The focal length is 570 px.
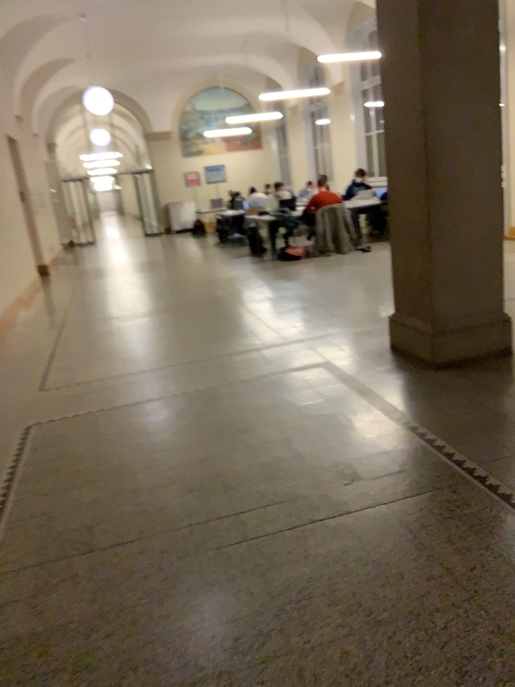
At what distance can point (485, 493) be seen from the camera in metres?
2.35

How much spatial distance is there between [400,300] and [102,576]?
2830mm

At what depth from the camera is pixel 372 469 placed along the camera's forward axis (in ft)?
8.80

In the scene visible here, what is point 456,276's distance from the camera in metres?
3.77

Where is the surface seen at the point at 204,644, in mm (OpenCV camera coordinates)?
(-162, 953, 1778)

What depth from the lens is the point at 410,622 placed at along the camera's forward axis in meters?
1.76

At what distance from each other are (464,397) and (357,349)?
3.94 ft

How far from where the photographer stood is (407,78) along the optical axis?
353 centimetres

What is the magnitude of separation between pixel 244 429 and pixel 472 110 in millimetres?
2392

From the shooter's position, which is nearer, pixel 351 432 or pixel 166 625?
pixel 166 625

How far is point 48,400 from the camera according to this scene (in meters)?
4.19

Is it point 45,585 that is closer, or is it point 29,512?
point 45,585

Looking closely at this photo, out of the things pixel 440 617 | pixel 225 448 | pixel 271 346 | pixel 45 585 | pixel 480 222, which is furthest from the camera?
pixel 271 346

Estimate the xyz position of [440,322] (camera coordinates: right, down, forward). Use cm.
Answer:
(123, -9, 384)

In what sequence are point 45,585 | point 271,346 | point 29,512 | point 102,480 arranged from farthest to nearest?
point 271,346 > point 102,480 > point 29,512 > point 45,585

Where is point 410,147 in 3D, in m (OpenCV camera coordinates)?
(0.97, -1.19, 3.63)

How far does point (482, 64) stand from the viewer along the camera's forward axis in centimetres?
348

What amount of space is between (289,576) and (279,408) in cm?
156

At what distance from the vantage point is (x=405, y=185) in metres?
3.73

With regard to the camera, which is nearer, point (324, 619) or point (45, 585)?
point (324, 619)

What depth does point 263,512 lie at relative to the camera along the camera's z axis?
2.45 metres

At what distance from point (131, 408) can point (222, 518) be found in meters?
1.60

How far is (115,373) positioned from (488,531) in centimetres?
321
